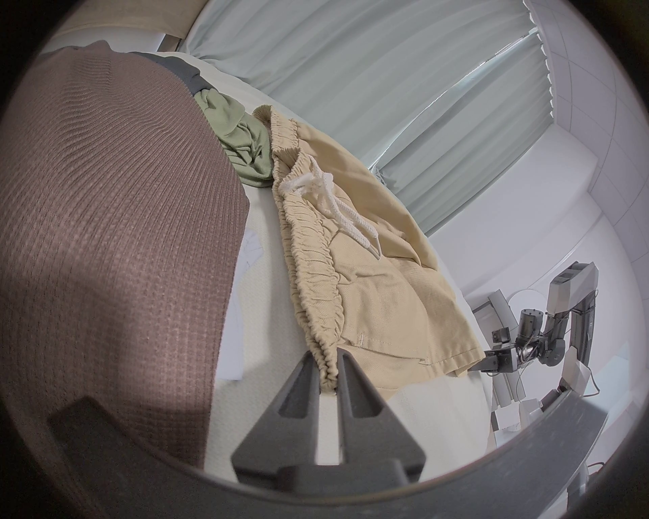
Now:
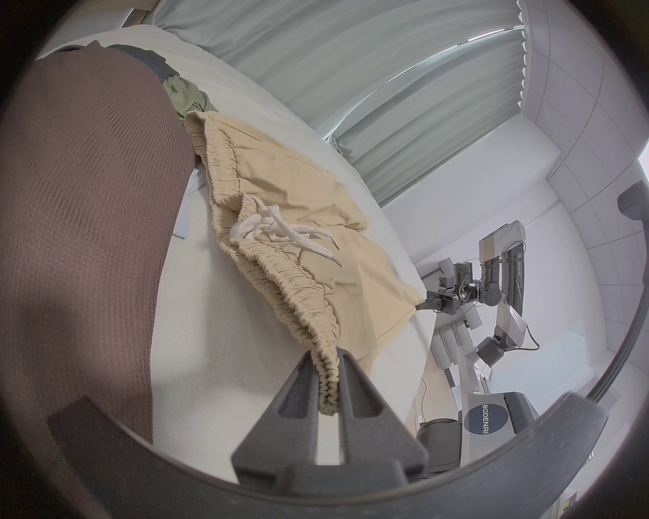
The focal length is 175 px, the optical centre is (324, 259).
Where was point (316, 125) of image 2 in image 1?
[360, 156]
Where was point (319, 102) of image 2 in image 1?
[362, 133]
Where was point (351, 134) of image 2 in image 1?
[394, 165]
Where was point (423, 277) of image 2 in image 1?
[474, 311]
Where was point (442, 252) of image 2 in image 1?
[491, 283]
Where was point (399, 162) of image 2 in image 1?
[443, 190]
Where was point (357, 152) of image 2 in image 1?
[401, 182]
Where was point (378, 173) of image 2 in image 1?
[422, 203]
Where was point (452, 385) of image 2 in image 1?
[495, 429]
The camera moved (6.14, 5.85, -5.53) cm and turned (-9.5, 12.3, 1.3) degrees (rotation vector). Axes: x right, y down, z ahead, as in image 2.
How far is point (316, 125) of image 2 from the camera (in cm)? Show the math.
In image 1: (360, 156)
Lens distortion: too large to triangulate
Depth by eye ≈ 109.8 cm
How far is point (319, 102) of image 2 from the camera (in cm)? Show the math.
In image 1: (362, 133)
Lens distortion: too large to triangulate
Depth by eye ≈ 93.8 cm
